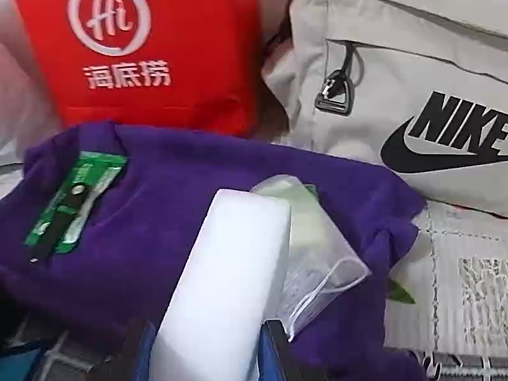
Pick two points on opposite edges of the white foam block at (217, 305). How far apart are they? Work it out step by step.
Actual span ≈ 3.0 cm
Opposite edges: (173, 293), (265, 319)
Span in pixels = √((265 − 173)² + (319 − 293)²) = 96 px
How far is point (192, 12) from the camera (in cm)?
29.5
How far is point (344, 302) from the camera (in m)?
0.242
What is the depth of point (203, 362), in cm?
10.8
